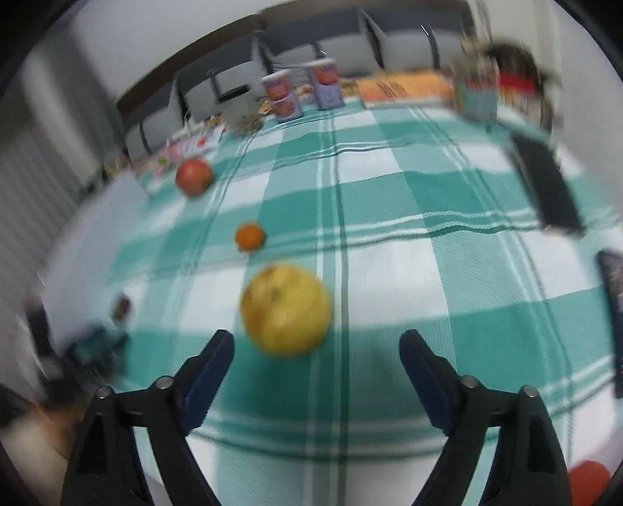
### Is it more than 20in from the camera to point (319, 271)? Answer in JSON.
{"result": false}

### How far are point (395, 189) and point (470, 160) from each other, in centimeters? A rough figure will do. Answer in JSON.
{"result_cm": 13}

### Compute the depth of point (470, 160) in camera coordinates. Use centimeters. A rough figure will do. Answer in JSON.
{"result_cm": 24}

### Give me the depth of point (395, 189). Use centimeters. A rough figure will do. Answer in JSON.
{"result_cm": 24}

